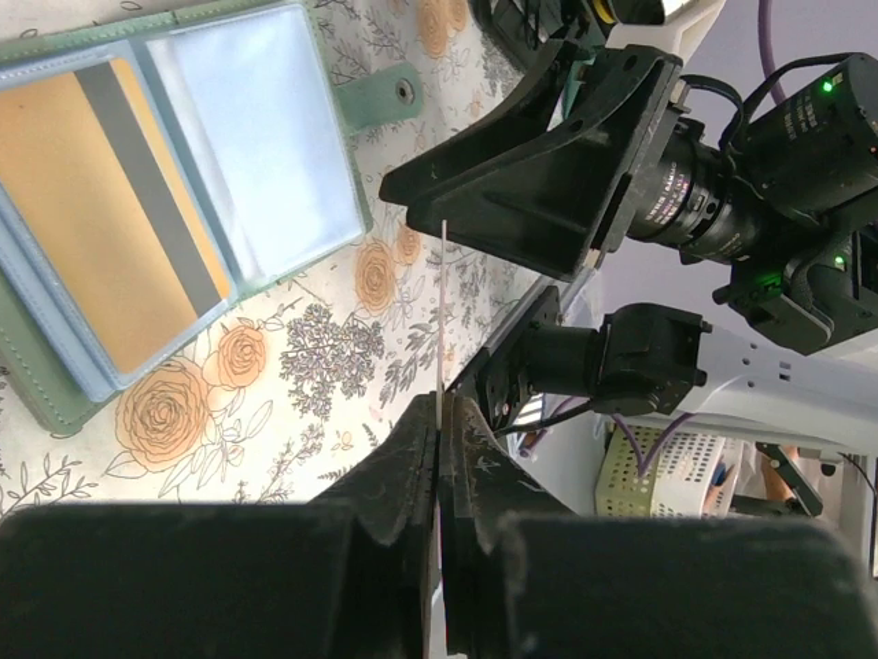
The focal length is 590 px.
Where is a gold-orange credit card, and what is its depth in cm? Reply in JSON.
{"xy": [66, 133], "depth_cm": 16.7}
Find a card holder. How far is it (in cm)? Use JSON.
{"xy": [139, 158], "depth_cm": 18.8}
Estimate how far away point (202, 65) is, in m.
0.203
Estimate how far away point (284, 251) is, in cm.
24.0
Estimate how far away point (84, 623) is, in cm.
2.9
